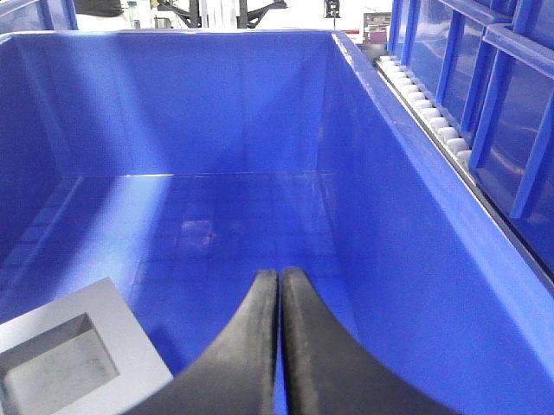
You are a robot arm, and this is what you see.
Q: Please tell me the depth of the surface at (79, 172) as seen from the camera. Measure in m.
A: About 0.526 m from the camera.
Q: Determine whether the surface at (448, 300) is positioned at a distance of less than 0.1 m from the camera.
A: No
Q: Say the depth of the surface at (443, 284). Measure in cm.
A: Somewhere near 19.3 cm.
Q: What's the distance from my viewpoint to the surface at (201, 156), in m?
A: 0.522 m, roughly.
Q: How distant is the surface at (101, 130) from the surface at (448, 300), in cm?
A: Looks like 43.3 cm.
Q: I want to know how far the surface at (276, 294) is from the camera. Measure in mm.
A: Around 100 mm.
